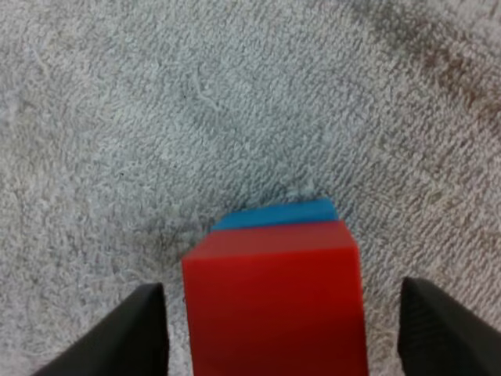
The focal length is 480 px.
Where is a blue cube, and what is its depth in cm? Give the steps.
Pixel: (274, 214)
Opposite edges: (221, 218), (335, 209)
Apparent size = sqrt((335 - 221)**2 + (218 - 209)**2) = 114 px
True size ~ 3.8 cm
Distance from the camera = focal length * true size / apparent size = 480 * 3.8 / 114 = 16.0 cm
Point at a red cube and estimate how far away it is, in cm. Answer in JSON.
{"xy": [274, 306], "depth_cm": 10.3}
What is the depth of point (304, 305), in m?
0.10
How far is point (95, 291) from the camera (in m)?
0.18
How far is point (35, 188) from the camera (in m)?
0.18
